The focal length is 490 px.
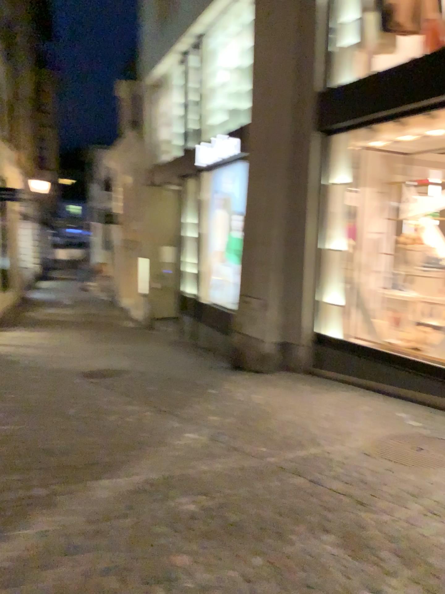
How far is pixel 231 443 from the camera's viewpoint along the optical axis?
150 inches

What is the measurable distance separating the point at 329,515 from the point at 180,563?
0.90m

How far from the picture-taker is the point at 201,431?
4.09 m

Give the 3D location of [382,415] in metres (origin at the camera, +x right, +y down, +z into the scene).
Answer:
(1.42, 1.10, 4.38)

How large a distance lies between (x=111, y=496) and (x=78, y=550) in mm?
573

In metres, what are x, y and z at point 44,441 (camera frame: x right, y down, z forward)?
(-1.38, 1.17, 3.84)

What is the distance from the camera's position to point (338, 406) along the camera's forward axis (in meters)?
4.67

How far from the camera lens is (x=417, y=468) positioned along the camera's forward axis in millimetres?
3295

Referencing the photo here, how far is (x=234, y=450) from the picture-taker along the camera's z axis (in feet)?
12.0

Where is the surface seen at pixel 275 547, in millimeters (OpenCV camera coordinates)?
(256, 1213, 2332)

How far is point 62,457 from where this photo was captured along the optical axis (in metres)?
3.50

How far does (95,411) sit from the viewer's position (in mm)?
4699

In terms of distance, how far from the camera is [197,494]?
9.52 feet

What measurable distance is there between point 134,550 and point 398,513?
144cm

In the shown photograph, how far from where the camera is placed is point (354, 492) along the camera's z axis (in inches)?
116
